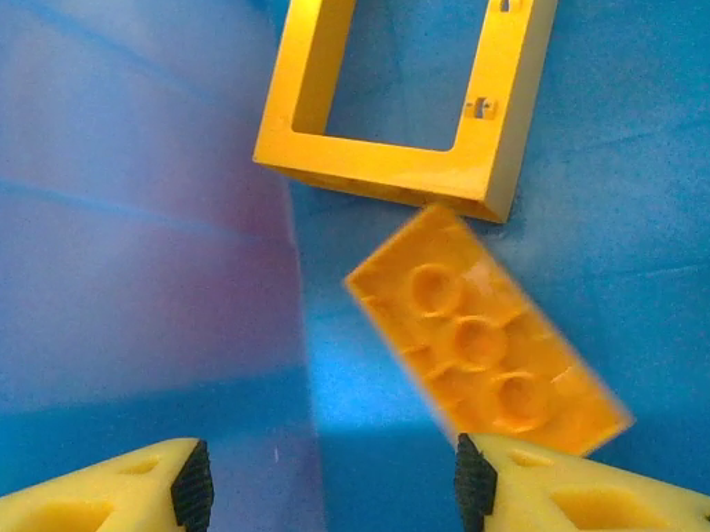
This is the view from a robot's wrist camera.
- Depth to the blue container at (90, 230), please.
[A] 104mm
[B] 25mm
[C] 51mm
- [A] 104mm
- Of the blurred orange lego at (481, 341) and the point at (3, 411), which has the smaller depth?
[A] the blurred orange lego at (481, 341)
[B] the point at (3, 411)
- [B] the point at (3, 411)
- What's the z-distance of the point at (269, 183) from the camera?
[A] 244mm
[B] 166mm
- [B] 166mm
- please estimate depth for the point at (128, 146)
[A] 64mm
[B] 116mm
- [B] 116mm
